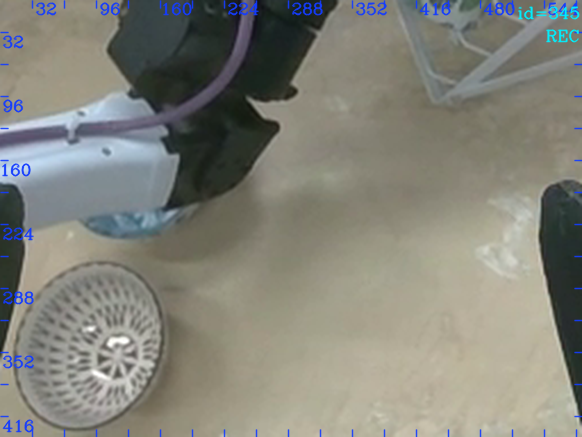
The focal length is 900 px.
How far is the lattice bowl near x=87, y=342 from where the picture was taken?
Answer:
65.6 centimetres
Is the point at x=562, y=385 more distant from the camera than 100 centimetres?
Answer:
No
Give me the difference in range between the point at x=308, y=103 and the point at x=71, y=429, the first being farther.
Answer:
9.4 centimetres
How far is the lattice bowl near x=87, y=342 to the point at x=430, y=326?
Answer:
24.4 centimetres
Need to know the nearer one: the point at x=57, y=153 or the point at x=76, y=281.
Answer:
The point at x=57, y=153
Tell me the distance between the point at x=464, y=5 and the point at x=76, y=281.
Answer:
33.6 centimetres
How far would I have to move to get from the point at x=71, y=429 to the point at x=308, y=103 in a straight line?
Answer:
29.4 centimetres
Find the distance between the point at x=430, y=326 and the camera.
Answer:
62.1 centimetres
